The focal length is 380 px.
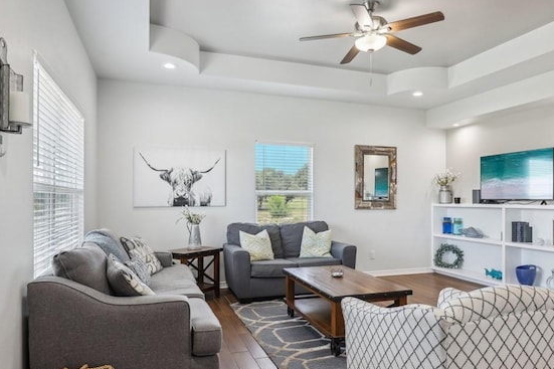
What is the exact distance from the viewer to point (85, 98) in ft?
12.8

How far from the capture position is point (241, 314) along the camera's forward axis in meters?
3.92

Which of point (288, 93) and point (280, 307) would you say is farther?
point (288, 93)

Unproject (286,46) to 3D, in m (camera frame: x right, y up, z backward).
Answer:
(0.10, 1.54, -4.35)

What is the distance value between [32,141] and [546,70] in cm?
492

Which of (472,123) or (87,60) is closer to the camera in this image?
(87,60)

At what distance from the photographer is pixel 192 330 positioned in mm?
2184

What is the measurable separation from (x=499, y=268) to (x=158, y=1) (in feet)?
17.4

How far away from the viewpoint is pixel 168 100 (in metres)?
5.00

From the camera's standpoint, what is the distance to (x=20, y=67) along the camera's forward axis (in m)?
1.99

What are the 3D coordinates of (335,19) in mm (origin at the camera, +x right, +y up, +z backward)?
(556, 1562, -3677)

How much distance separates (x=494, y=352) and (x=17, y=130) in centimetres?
228

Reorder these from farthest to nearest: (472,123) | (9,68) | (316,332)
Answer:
(472,123)
(316,332)
(9,68)

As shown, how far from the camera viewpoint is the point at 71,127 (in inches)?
131

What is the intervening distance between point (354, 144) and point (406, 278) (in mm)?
2167

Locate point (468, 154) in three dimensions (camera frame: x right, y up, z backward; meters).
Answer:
(2.97, 0.47, -5.90)

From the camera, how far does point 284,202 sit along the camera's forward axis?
5474mm

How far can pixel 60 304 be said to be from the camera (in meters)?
1.96

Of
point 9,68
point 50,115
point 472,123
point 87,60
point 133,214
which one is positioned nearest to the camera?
point 9,68

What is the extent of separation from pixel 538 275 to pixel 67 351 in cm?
519

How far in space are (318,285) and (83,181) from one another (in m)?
2.45

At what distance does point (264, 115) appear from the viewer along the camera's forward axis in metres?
5.39

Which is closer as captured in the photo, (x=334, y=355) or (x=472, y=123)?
(x=334, y=355)
